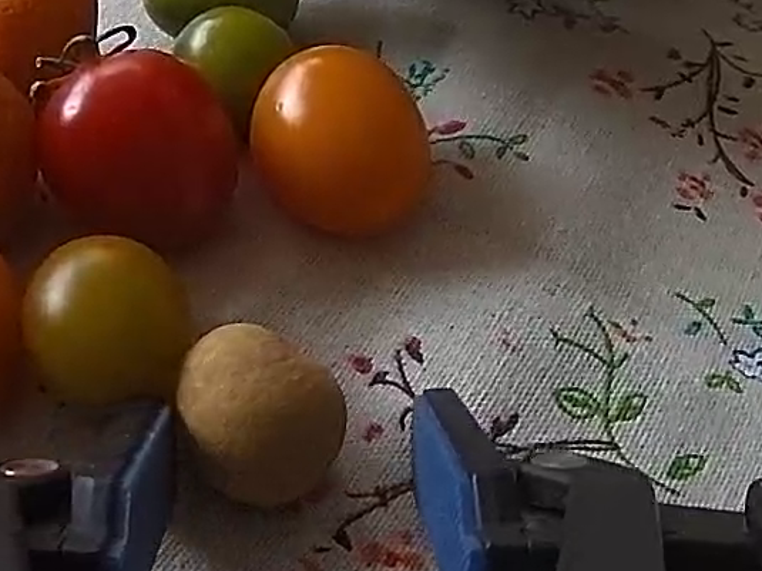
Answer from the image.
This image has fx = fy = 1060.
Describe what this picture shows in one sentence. A gripper with blue-padded jaws is open around a round tan fruit on a floral cloth, next to several red, orange and green tomatoes or similar round fruits.
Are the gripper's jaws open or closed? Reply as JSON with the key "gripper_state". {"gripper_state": "open"}
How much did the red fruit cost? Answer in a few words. Can't tell from the photo.
Could you tell me whether the brown longan located at <261, 413> would fit into a gap 0.06 m wide? Yes.
